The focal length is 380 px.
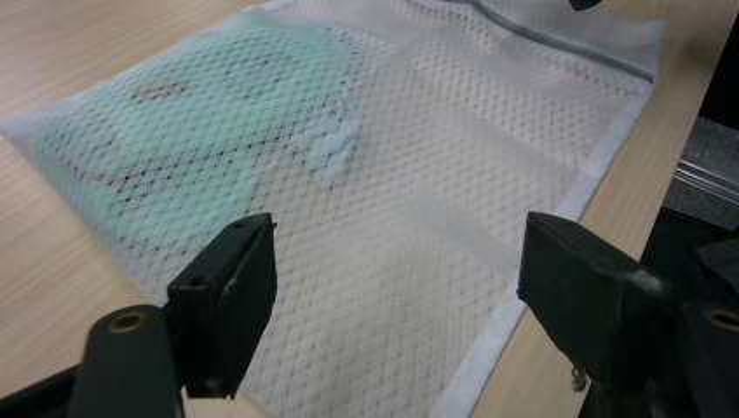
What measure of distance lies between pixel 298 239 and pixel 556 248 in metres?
0.134

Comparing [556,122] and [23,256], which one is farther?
[556,122]

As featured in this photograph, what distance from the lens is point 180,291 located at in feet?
0.210

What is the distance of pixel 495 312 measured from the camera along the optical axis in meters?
0.173

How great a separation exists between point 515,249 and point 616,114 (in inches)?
5.37

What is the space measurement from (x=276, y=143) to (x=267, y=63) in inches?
2.39

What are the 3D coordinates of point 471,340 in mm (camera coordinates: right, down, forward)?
(45, 58, 166)

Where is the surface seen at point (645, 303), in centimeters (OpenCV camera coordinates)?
(4.7, 1.6, 6.4)

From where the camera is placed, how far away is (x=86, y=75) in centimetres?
26.1

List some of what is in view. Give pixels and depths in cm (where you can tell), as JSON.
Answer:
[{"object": "mesh", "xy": [419, 201]}, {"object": "green cloth", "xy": [199, 112], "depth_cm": 21.4}]

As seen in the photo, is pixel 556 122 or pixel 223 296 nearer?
pixel 223 296

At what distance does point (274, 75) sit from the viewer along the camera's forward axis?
9.22 inches

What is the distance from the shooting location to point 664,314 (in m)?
0.064

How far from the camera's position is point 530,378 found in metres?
0.158

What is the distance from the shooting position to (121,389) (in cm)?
4.9

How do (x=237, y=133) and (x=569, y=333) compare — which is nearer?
(x=569, y=333)

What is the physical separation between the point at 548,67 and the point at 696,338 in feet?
0.877

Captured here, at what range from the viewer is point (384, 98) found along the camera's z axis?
0.818 feet
